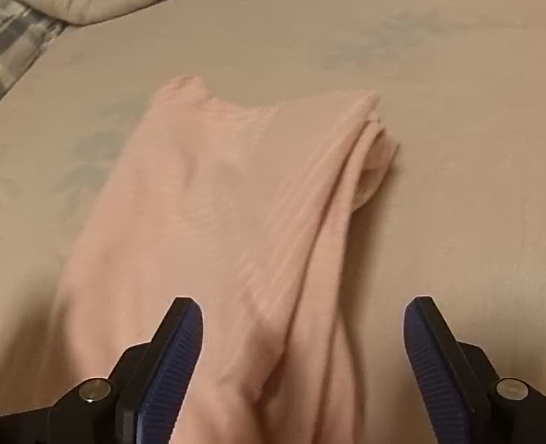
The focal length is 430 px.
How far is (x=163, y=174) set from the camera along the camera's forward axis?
0.885 ft

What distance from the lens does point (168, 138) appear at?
0.928ft

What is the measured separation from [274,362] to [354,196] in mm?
87

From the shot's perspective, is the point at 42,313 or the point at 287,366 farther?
the point at 42,313

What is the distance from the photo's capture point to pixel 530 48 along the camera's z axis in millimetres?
234

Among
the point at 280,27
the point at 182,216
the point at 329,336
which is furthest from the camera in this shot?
the point at 280,27

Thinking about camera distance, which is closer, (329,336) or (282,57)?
(329,336)

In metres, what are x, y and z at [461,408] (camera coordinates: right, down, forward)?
(0.035, 0.036, 0.072)

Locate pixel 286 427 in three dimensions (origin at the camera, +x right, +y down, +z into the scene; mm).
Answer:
(4, 83, 163)

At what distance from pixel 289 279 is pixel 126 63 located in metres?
0.343

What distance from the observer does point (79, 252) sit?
25.1 centimetres

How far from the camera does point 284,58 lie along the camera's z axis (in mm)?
321

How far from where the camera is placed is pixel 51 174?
361 mm

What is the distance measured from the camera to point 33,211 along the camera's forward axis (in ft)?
1.111

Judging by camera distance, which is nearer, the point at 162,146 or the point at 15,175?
the point at 162,146

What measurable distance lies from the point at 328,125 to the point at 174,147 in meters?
0.107

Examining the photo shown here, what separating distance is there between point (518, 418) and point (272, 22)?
36.8 cm

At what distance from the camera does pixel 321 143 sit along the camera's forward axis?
223 mm

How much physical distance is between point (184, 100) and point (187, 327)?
222 mm

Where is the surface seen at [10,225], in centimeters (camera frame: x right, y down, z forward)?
(-23.5, 0.7, 34.1)

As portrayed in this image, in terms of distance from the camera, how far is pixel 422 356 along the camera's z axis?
9.6 cm

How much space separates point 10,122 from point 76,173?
0.220 m

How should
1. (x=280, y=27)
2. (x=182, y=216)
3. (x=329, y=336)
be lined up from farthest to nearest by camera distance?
(x=280, y=27), (x=182, y=216), (x=329, y=336)
